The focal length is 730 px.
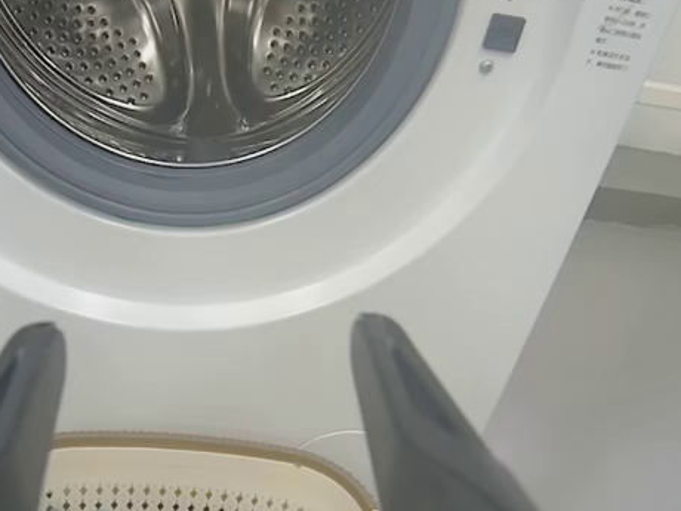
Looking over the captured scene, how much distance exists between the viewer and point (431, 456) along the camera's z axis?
86 mm

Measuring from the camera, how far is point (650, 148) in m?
1.616

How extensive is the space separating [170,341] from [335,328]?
0.118 metres

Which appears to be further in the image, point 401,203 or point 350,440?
point 350,440

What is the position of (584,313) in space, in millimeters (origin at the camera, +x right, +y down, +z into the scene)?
(337, 81, 1098)

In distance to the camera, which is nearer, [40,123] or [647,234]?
[40,123]

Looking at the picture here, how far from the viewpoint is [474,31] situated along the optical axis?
45.0 centimetres

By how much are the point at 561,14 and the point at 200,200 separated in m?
0.249

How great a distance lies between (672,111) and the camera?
1.589 metres

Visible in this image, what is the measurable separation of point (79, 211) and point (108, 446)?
0.578 ft

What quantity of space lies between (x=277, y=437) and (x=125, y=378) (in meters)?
0.133

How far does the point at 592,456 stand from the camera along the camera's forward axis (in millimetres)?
842

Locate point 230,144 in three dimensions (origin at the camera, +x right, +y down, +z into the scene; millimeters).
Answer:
(-76, -76, 504)

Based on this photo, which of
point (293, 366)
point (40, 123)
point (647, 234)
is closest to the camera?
point (40, 123)

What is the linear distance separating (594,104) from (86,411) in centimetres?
41.0

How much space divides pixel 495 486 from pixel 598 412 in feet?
2.915

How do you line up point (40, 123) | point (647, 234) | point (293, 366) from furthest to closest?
point (647, 234) > point (293, 366) > point (40, 123)

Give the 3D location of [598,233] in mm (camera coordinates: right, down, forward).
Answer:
(438, -38, 1340)

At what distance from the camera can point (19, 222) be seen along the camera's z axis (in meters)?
0.470

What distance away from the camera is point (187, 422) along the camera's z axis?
0.568m

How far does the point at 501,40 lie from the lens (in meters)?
0.454

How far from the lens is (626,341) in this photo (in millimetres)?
1061
